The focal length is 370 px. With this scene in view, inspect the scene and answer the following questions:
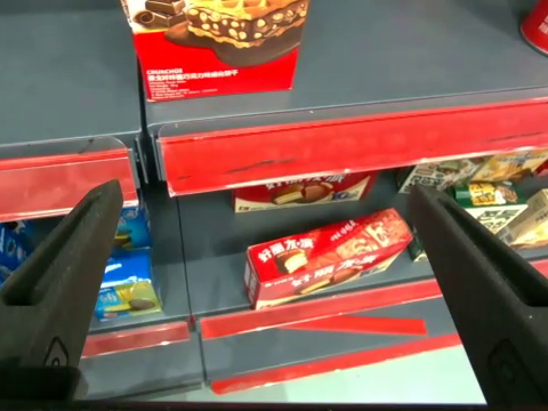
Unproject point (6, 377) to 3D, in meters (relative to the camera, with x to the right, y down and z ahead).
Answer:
(-0.044, 0.028, 0.057)

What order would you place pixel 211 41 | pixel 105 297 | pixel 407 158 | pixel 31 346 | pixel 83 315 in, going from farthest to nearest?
pixel 105 297 → pixel 407 158 → pixel 211 41 → pixel 83 315 → pixel 31 346

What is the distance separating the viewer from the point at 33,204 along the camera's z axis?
207 mm

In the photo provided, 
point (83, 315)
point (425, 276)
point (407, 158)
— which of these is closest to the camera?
point (83, 315)

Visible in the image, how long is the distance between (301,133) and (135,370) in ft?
2.489

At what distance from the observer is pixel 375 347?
2.971ft

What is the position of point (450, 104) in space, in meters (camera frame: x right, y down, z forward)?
(0.115, -0.066, 0.253)

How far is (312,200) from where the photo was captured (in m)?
0.644

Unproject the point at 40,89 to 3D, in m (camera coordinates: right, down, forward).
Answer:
(-0.151, -0.075, 0.226)

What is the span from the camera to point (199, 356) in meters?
0.836

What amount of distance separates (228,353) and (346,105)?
0.752 meters

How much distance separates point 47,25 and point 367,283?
51.0 centimetres

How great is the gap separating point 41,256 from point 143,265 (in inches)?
14.52

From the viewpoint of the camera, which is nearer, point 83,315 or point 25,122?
point 83,315

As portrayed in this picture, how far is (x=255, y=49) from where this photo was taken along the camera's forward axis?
0.675 feet

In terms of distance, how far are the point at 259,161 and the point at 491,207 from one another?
0.407 metres

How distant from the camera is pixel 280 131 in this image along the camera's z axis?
0.227 m

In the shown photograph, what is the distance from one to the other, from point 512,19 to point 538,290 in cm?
30.0

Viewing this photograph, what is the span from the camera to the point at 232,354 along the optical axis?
851 millimetres

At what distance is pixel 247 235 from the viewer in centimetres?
60.3

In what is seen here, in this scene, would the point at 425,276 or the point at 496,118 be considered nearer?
the point at 496,118

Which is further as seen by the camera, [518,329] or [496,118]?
[496,118]

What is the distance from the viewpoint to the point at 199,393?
850mm
